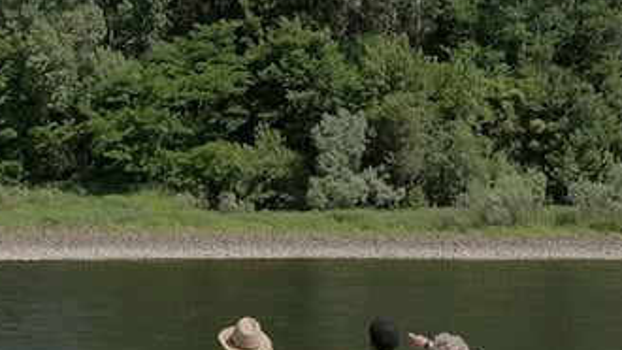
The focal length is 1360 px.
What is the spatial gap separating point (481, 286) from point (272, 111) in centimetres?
2441

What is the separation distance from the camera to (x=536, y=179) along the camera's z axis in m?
57.8

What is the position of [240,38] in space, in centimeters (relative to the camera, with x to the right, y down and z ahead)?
(-335, -643, 6436)

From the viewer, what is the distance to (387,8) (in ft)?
209

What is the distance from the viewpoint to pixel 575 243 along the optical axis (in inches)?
2034

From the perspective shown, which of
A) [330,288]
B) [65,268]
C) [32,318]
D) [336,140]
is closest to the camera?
[32,318]

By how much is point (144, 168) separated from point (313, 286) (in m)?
23.0

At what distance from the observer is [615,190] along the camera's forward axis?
55.8m

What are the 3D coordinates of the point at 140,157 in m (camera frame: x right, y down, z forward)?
(-7.55, -0.81, 59.88)

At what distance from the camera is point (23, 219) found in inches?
2142

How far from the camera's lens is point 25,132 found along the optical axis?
6182cm

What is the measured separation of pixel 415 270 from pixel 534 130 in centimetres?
1932

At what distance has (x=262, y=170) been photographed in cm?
5821

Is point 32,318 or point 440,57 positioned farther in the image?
point 440,57

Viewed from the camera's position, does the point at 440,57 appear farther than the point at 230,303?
Yes

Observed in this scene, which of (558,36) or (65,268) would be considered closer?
(65,268)

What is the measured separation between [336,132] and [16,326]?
96.4ft

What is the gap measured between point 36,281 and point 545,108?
29.3 meters

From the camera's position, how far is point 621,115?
60022mm

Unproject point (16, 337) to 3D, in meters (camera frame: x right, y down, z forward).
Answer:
(-6.17, 3.41, 27.90)

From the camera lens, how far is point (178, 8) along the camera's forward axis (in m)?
68.3

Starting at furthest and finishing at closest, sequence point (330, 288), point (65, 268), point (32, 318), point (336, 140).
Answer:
point (336, 140)
point (65, 268)
point (330, 288)
point (32, 318)

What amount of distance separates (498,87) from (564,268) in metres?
17.8
